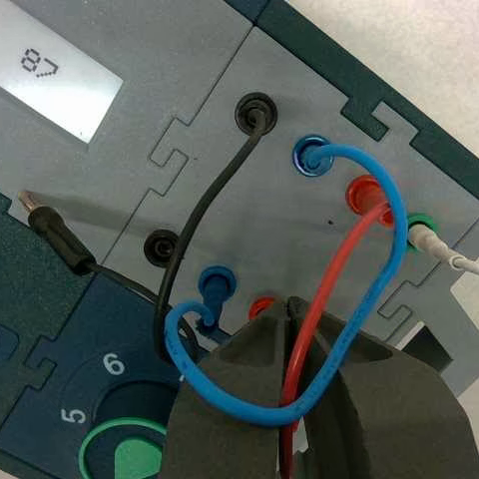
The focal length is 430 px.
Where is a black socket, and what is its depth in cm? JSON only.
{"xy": [161, 241], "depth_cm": 15.1}
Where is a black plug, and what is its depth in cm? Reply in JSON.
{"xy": [46, 222], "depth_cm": 13.6}
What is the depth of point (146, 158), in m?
0.143
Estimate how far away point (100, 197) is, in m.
0.147
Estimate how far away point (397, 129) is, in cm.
13.9
